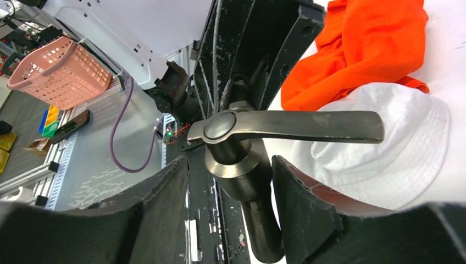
Prompt: What direction should the gripper shift laterally to get closer to the orange cloth located at (x=356, y=49)?
Response: right

Prompt: The white fabric located at (x=395, y=148) stays where it is. Does the lever handle located at (x=308, y=126) need to be moved left or right to reach it?
Response: right

Prompt: Would the fingertips go beyond being level with the orange cloth located at (x=356, y=49) if the gripper moved 50 cm the way it points? Return a boolean.
Response: true

Prompt: In comparison to the lever handle located at (x=308, y=126), how is the white fabric located at (x=395, y=148) placed relative to the camera: farther or closer?
Response: farther

